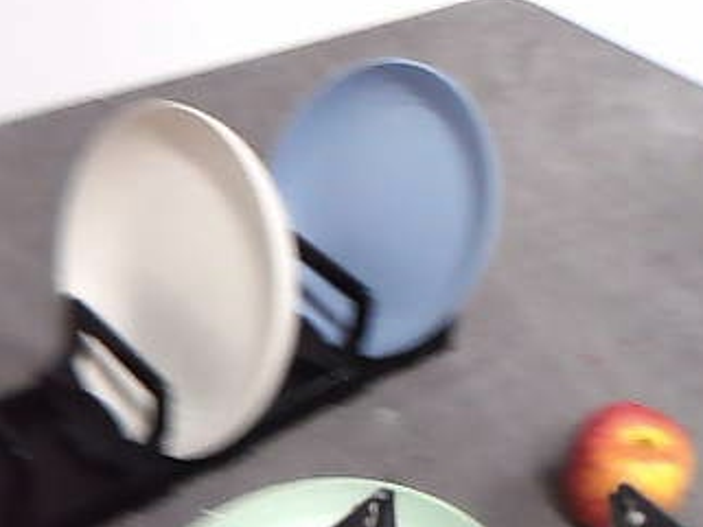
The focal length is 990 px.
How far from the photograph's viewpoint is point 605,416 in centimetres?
56.8

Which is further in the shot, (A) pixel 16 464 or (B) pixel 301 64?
(B) pixel 301 64

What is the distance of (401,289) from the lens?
0.653m

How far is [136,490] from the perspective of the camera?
1.871 ft

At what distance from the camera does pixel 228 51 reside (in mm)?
1034

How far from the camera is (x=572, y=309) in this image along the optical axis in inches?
29.22

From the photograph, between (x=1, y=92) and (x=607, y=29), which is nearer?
(x=1, y=92)

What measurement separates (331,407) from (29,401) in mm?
177

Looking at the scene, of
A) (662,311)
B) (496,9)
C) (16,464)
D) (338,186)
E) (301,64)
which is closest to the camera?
(16,464)

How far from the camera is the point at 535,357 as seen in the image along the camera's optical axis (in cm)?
69.6

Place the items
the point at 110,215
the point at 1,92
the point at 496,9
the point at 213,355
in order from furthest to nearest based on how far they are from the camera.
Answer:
the point at 496,9, the point at 1,92, the point at 110,215, the point at 213,355

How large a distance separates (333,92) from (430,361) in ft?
0.641

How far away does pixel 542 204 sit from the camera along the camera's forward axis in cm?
85.7

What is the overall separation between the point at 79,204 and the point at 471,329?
27.4cm

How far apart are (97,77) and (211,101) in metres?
0.099

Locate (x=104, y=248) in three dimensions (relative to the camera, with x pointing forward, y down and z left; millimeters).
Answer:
(635, -8, 147)

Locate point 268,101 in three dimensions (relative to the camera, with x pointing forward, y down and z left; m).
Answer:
(0.972, -0.152, 0.076)

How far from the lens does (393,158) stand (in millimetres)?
679

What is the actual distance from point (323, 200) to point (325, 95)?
0.071m

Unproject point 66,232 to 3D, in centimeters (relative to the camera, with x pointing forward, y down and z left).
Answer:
(63.7, -1.7, 16.9)

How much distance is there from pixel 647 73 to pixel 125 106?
0.547m

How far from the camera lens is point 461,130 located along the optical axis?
64.1 centimetres

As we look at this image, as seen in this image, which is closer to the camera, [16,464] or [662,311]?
[16,464]
